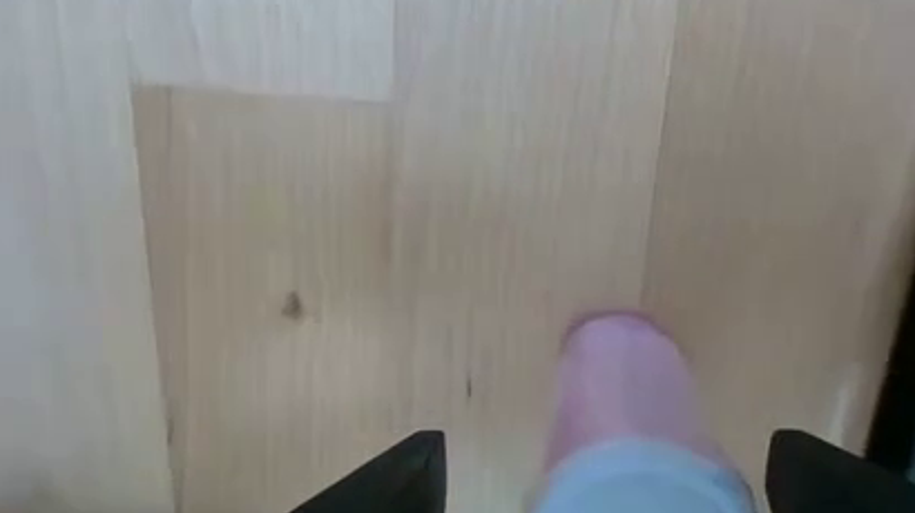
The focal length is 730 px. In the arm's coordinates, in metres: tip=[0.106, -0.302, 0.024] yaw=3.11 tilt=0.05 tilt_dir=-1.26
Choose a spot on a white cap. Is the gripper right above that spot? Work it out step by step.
White cap: pixel (632, 489)
Going straight down, the gripper lands at: (604, 467)
Error right in the picture ≈ 0.002 m
Error up in the picture ≈ 0.012 m, after correcting for the viewing angle (in raw pixels, the point is below the landing spot)
Picture right, in the arm's axes = (cos(yaw), sin(yaw)) = (cos(3.11), sin(3.11)) = (-1.000, 0.032)
Picture up, in the arm's axes = (-sin(yaw), cos(yaw)) = (-0.032, -1.000)
Move = error right × picture right + error up × picture up = 0.002 × (-1.000, 0.032) + 0.012 × (-0.032, -1.000) = (-0.002, -0.012) m
Goal = tip + move = (0.106, -0.302) + (-0.002, -0.012) = (0.104, -0.314) m
Distance to move = √((-0.002)² + (-0.012)²) = 0.012 m
Lined up (within 0.02 m)? 0.012 < 0.02, so yes
